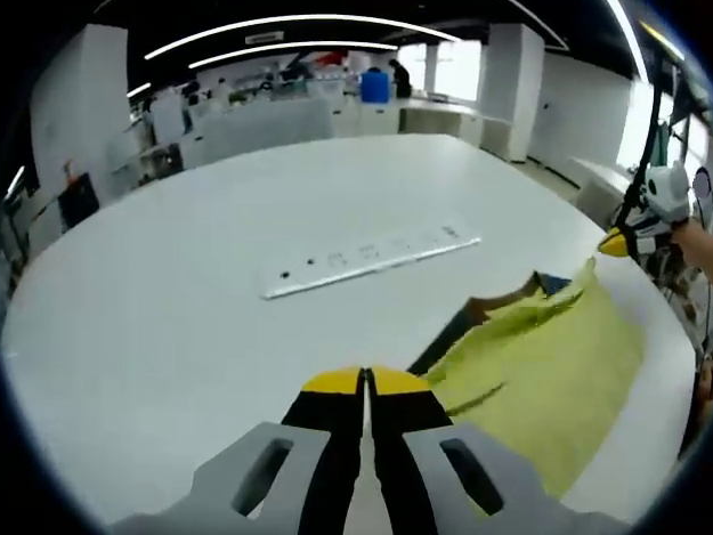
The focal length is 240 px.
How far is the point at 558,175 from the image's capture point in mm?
2992

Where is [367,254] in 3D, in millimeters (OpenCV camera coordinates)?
(14, -15, 293)

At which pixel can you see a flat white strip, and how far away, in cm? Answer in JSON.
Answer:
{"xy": [370, 258], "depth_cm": 28.9}

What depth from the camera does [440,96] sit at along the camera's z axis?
3445mm

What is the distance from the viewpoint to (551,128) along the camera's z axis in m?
2.690

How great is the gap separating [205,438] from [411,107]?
8.449ft

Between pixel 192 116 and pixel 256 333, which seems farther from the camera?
pixel 192 116

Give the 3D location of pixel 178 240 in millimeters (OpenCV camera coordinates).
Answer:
(-300, -45, 326)

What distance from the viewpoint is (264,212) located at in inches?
14.58

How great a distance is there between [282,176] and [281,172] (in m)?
0.023

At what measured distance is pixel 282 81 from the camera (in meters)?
4.210

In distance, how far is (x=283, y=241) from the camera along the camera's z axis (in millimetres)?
313

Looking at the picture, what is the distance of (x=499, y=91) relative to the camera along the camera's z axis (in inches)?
100.62

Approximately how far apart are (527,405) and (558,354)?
2.94 inches

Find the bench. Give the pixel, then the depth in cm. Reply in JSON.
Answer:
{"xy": [161, 305], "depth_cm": 22.8}

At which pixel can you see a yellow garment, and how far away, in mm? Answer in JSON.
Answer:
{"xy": [549, 384], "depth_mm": 151}

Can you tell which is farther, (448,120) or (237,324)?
(448,120)

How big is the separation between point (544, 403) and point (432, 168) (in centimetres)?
52.6

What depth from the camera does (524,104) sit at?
95.55 inches

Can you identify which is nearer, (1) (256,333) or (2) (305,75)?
(1) (256,333)
